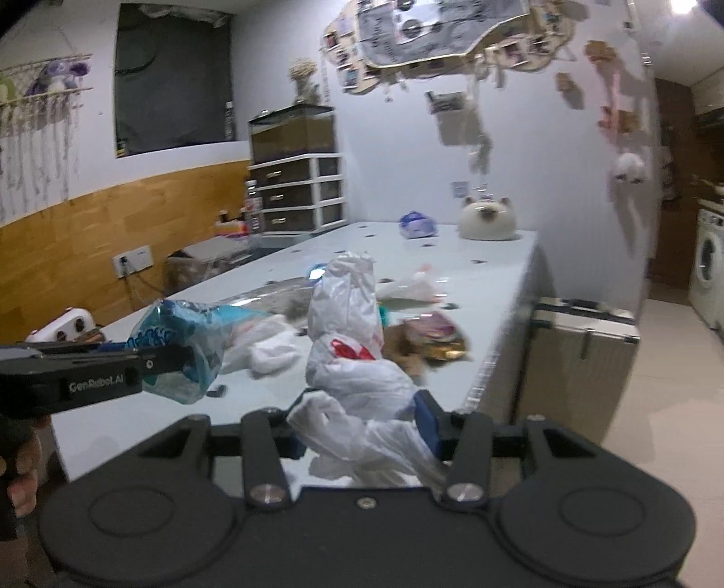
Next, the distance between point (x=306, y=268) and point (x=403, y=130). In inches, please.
Roughly 27.0 inches.

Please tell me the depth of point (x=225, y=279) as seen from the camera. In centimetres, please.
Roughly 78.1 centimetres.

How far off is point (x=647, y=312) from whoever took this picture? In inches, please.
Roughly 74.7 inches.

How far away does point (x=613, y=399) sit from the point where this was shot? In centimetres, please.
Roughly 81.3 centimetres.

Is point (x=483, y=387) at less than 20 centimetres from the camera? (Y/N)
N.

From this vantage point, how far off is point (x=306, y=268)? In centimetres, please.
Roughly 78.4 centimetres.

